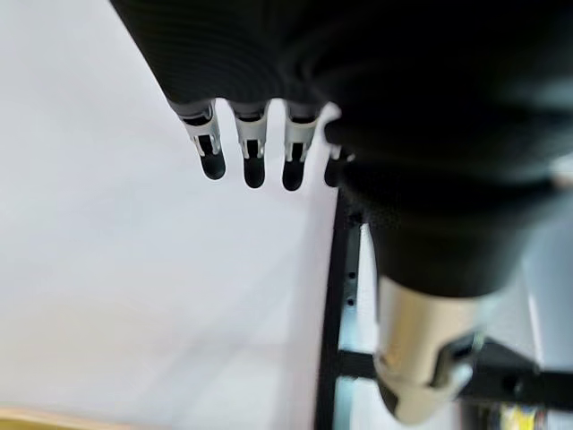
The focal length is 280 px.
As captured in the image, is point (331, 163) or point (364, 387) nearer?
point (331, 163)

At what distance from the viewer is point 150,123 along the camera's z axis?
14.9 centimetres

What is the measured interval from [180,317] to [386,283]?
10.9cm

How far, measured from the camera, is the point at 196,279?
145 mm

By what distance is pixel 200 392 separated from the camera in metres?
0.13

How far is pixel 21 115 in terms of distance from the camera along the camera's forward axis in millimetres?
119

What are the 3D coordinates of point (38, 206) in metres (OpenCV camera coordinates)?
(-0.106, -0.010, 0.116)

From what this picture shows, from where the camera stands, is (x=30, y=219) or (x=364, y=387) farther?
(x=364, y=387)

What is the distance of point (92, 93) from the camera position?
0.14 meters

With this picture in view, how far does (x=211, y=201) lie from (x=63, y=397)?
105 mm

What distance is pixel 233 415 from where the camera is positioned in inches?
5.50

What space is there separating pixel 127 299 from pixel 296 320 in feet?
0.30

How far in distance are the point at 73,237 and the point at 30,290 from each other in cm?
2.5

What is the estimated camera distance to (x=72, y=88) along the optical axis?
0.434 ft

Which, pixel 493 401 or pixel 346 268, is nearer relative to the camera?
pixel 493 401

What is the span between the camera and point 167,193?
146mm

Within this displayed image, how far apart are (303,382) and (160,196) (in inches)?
5.20

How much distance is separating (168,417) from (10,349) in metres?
0.07

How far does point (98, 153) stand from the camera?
0.13 meters

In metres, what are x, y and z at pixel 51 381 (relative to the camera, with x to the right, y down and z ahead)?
(-0.093, 0.057, 0.107)

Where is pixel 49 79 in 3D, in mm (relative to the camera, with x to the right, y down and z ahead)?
(-112, -70, 128)
